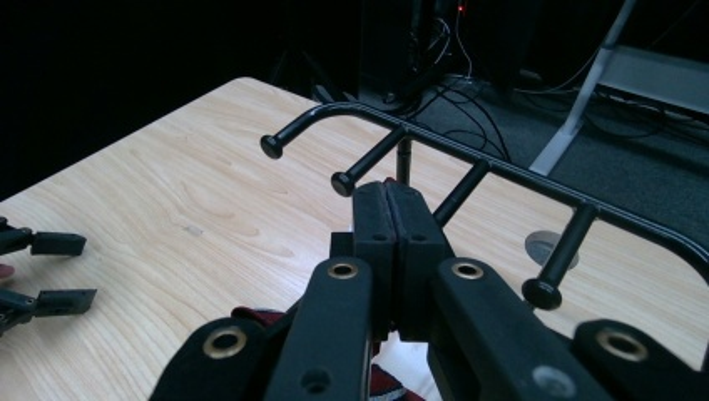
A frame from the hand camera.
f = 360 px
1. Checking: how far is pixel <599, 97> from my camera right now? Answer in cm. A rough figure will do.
167 cm
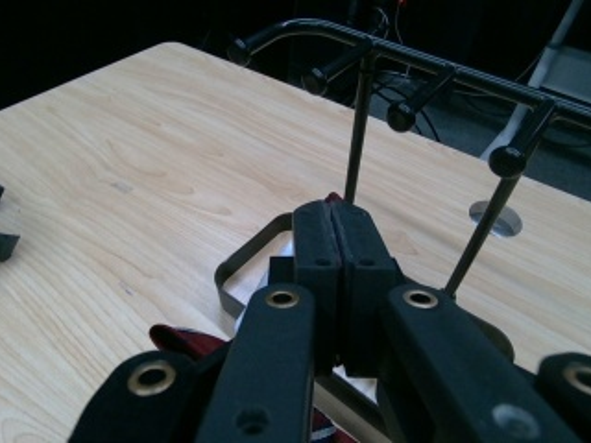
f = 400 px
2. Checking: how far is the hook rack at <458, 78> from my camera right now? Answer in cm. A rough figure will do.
18 cm
